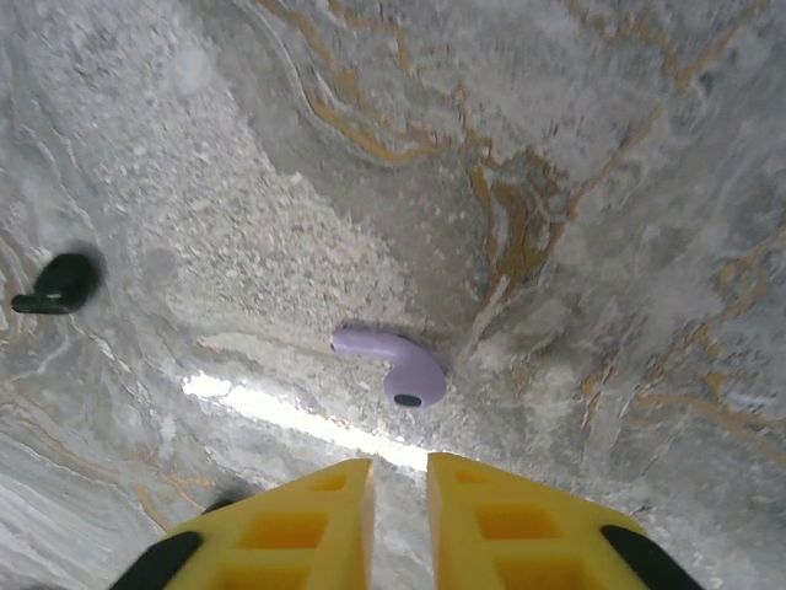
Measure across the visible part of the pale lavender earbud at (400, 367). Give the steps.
True size ≈ 2.7 cm
Endpoints: (360, 330), (437, 400)
Apparent size = √((437 − 360)² + (400 − 330)²) = 104 px
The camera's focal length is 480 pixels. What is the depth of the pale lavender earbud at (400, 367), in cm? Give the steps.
Distance = focal length × true size / apparent size = 480 × 2.7 / 104 = 12.5 cm
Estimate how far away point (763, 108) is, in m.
0.099
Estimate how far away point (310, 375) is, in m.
0.136
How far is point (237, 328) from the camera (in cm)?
13.8
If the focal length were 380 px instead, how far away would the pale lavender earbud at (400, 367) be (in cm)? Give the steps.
Distance = focal length × true size / apparent size = 380 × 2.7 / 104 = 9.9 cm
